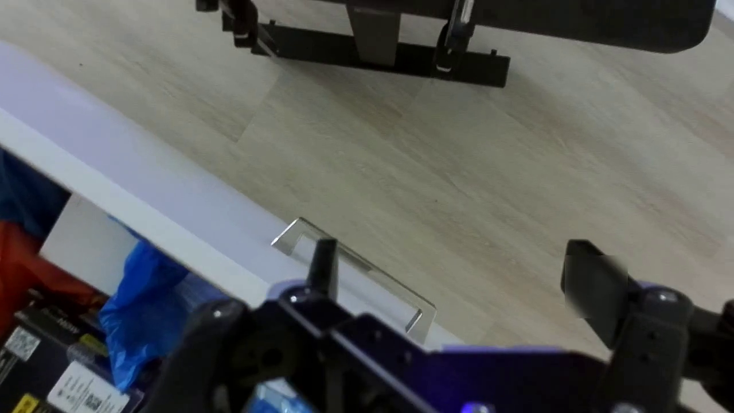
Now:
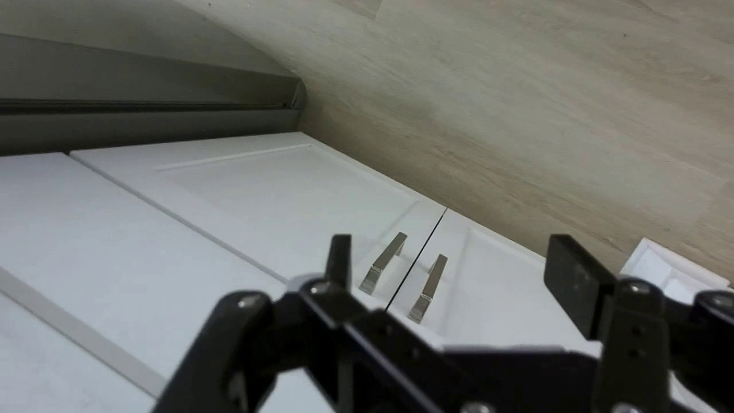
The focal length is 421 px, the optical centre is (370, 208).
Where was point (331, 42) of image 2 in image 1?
[192, 153]
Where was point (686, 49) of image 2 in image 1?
[475, 219]
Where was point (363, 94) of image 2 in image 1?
hidden
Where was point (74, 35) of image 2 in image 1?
out of view
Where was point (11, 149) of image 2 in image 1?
out of view
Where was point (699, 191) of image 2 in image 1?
[477, 325]
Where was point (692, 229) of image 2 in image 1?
hidden
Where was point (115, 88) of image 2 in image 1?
out of view
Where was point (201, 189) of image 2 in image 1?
hidden
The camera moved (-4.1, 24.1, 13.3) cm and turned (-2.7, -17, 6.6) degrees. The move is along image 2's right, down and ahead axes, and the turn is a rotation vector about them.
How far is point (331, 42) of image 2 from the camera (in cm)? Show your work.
Same point in image 1: (192, 153)
Lens distortion: small
Without the rotation = (192, 153) rotated by (2.7, 17, -6.6) degrees = (320, 150)
Disparity in y = 150 − 42 = 108 px
Pixels from centre = 150 − 208 = -58 px
Depth = (focal length × move down − pixels from centre × move ahead) ÷ disparity = (421 × 24.1 − (-58) × 13.3) ÷ 108 = (10146.1 − (-771.4)) ÷ 108 = 10917.5 ÷ 108 = 101.1 cm
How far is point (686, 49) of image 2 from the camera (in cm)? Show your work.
Same point in image 1: (475, 219)
Lens distortion: small
Without the rotation = (475, 219) rotated by (2.7, 17, -6.6) degrees = (622, 178)
Disparity in y = 178 − 49 = 129 px
Pixels from centre = 178 − 208 = -30 px
Depth = (focal length × move down − pixels from centre × move ahead) ÷ disparity = (421 × 24.1 − (-30) × 13.3) ÷ 129 = (10146.1 − (-399)) ÷ 129 = 10545.1 ÷ 129 = 81.7 cm
